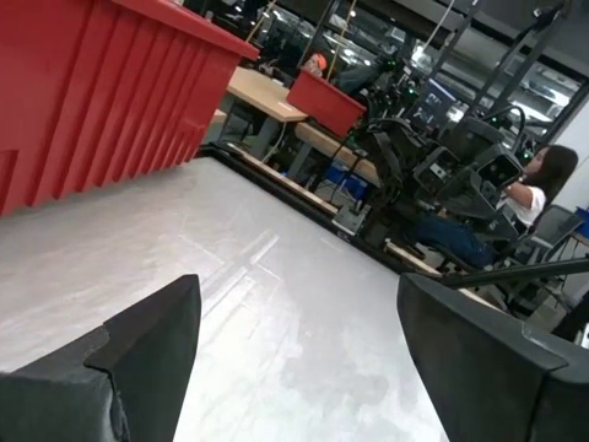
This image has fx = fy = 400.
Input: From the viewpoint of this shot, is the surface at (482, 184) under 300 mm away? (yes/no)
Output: No
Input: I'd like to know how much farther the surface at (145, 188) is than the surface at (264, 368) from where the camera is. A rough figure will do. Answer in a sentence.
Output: The surface at (145, 188) is 196 mm farther back.
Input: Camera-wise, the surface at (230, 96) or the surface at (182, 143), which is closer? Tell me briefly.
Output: The surface at (182, 143), I think.
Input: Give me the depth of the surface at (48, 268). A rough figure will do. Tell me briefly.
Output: Estimated at 318 mm.
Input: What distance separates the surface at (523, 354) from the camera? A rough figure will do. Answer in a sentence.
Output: Its depth is about 66 mm.
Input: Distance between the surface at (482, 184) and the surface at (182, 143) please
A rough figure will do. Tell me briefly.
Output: Around 436 mm, point to point.
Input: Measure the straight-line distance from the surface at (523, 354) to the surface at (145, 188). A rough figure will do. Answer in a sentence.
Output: That's roughly 543 mm.
